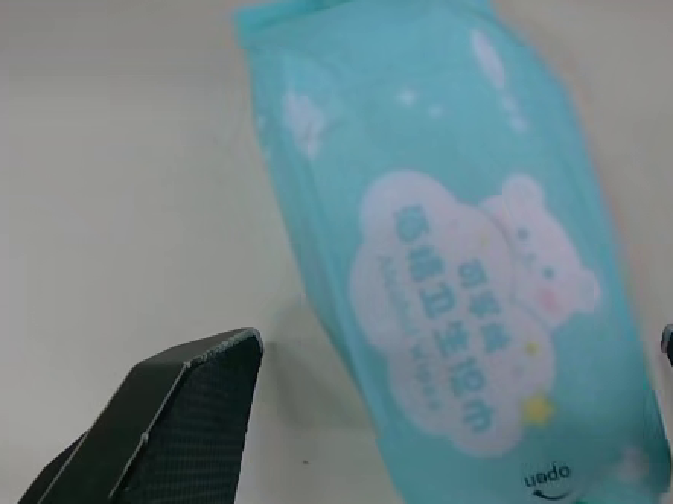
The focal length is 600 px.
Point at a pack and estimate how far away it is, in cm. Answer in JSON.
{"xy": [468, 363], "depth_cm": 8.1}
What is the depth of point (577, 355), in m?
0.084
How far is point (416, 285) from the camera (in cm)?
8.1
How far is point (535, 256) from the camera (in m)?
0.081
